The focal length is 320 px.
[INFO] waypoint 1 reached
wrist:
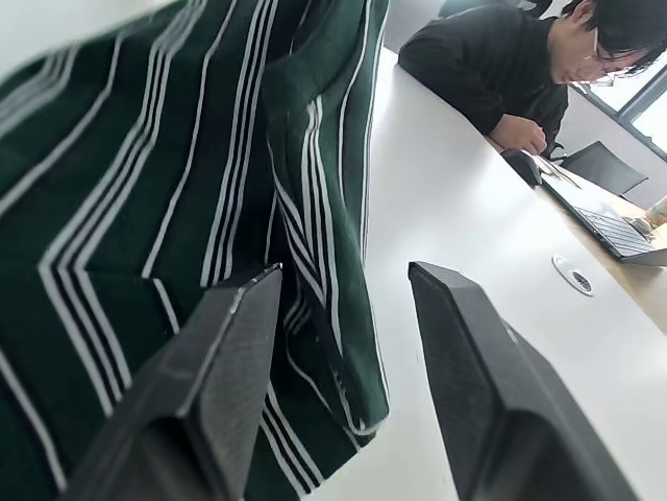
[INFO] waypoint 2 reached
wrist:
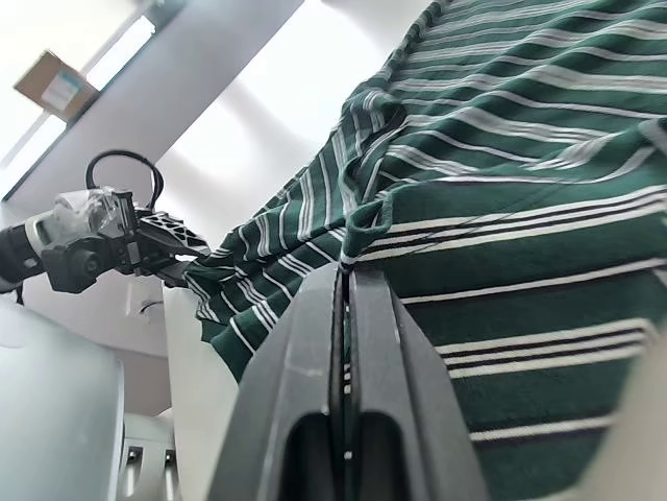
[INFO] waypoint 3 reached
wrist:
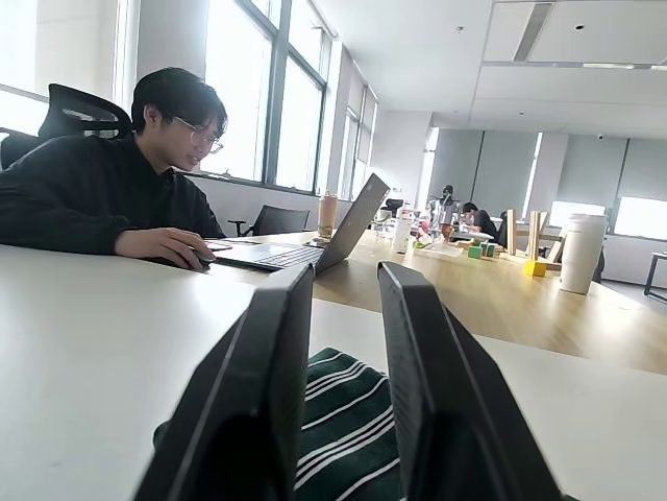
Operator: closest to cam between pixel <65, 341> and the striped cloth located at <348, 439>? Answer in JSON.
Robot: {"estimate": "striped cloth located at <348, 439>"}
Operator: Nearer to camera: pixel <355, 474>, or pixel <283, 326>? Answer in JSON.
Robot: {"estimate": "pixel <283, 326>"}
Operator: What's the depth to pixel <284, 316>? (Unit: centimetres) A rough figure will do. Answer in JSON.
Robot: {"estimate_cm": 7}
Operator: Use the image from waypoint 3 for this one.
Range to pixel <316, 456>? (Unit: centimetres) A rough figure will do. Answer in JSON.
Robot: {"estimate_cm": 18}
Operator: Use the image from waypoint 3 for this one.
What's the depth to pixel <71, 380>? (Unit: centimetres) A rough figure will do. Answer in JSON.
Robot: {"estimate_cm": 24}
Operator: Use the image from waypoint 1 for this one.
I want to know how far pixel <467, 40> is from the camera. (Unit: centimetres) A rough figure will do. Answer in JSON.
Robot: {"estimate_cm": 76}
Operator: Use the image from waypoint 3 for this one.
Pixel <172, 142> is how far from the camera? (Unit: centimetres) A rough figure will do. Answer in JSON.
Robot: {"estimate_cm": 80}
